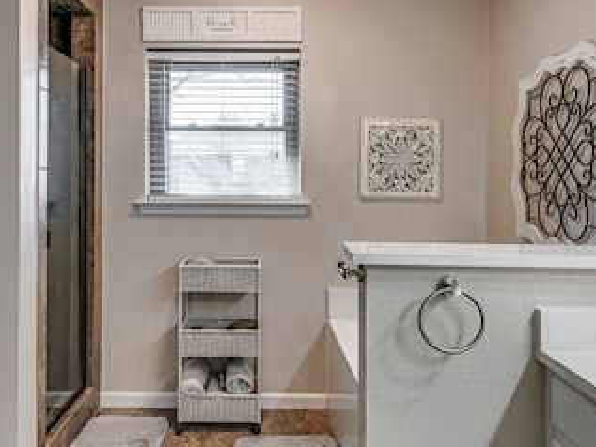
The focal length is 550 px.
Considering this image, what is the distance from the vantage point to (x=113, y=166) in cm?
299

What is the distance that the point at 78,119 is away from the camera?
2.80m

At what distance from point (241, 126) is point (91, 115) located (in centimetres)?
82

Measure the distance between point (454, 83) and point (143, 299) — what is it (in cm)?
210

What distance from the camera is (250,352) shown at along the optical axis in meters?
2.85

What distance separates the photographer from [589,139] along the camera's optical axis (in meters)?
2.12

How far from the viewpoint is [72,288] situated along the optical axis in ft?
9.20

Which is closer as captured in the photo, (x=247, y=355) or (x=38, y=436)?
(x=38, y=436)

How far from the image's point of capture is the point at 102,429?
9.14ft

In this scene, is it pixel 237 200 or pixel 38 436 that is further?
pixel 237 200

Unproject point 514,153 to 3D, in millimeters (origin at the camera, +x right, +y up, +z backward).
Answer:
(1040, 352, -2741)

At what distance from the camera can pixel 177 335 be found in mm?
2979

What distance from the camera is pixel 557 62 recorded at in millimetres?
2320

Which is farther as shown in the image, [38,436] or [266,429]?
[266,429]

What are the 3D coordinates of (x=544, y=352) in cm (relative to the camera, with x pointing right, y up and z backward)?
(62, -32, -148)

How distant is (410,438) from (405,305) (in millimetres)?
354

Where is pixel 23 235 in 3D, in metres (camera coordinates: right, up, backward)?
(-1.04, -0.04, -2.03)

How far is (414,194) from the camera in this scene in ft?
10.2

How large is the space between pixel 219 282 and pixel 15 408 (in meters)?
1.11

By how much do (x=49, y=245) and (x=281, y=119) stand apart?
137 cm

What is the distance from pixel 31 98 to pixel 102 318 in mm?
1410
